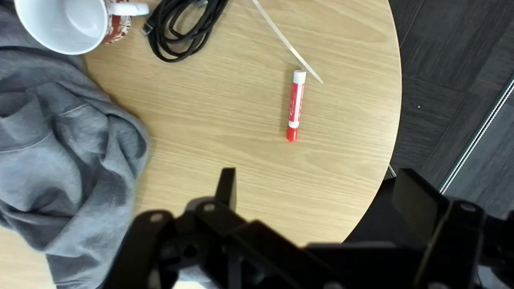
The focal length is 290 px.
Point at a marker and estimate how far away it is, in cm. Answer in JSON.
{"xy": [298, 78], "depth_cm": 45.1}
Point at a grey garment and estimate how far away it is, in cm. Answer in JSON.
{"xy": [74, 141], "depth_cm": 40.3}
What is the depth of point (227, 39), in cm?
43.3
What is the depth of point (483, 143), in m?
1.425
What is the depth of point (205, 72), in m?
0.452
